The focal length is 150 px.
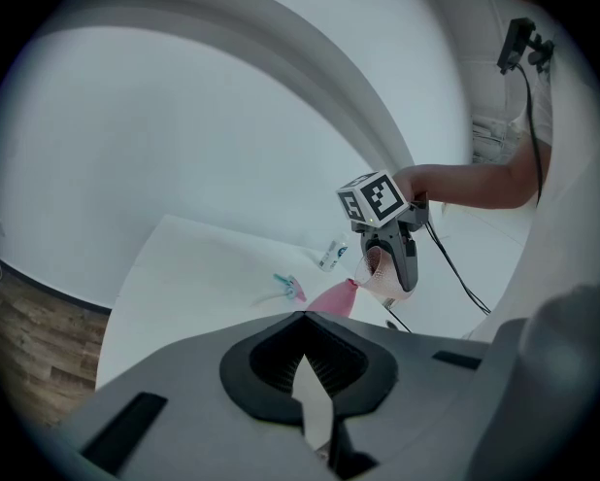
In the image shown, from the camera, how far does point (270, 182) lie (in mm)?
541

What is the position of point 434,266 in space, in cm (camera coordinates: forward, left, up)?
(165.9, -195.7, -38.1)

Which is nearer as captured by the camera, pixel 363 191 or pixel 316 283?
pixel 363 191

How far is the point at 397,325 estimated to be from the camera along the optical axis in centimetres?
46.7

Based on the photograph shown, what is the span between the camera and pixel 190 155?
1.224ft

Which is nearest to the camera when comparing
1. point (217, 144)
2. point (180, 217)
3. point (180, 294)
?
point (180, 294)

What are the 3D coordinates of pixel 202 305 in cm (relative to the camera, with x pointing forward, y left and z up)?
(22.1, 17.4, -11.5)

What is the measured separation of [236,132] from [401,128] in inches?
27.11

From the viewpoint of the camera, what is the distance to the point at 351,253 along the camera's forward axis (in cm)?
104.1

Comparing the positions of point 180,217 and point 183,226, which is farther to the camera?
point 180,217

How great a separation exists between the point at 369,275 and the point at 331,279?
30.6 cm

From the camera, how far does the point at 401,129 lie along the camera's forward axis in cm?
48.9

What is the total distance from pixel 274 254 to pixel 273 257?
0.03 meters

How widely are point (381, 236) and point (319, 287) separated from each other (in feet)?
1.01

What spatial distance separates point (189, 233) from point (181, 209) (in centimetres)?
14.9

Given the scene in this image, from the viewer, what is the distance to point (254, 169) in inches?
19.34

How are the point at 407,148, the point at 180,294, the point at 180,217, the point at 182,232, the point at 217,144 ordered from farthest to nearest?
1. the point at 407,148
2. the point at 180,217
3. the point at 217,144
4. the point at 182,232
5. the point at 180,294

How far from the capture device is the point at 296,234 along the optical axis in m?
0.73

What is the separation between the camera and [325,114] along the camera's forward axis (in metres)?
0.48

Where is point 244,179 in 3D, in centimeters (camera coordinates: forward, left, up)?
(49.2, 20.2, 22.2)

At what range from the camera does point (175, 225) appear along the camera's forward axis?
0.36 m

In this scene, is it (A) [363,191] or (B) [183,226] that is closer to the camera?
(A) [363,191]

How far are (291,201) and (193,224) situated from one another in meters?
0.39
